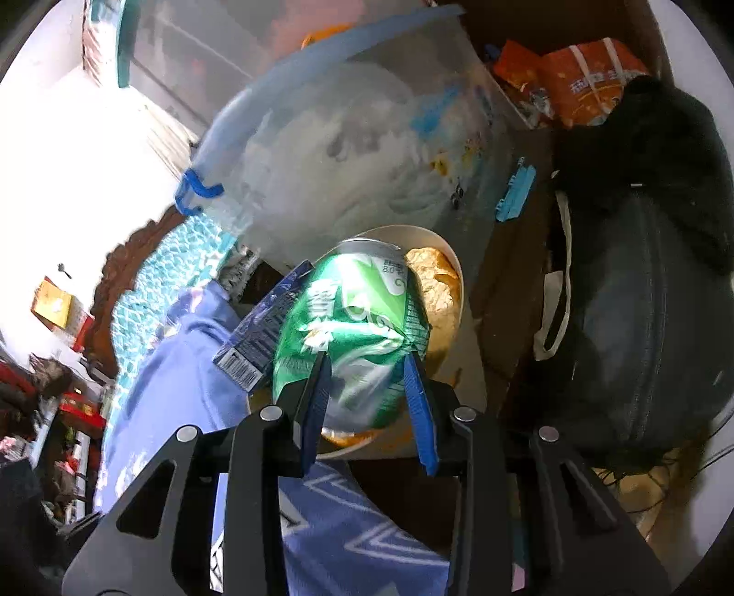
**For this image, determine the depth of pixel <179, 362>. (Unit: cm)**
36.8 centimetres

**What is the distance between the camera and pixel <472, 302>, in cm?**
40.7 centimetres

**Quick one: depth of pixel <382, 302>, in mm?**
145 millimetres

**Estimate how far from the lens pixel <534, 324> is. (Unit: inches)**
14.1 inches

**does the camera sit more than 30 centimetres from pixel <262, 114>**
no

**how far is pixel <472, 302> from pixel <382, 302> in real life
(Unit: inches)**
11.9 inches

